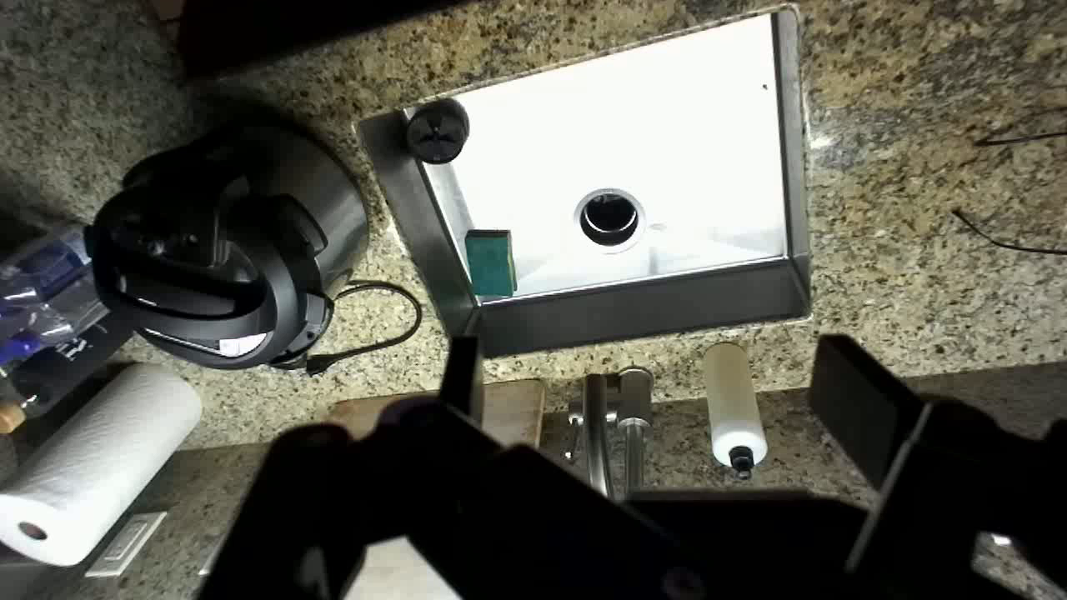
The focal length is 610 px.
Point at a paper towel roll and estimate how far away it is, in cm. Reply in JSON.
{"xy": [79, 482], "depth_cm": 86.1}
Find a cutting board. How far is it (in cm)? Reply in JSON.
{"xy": [513, 413], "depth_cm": 89.7}
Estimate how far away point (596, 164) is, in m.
0.93
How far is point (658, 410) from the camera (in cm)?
92.7
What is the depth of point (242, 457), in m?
1.09
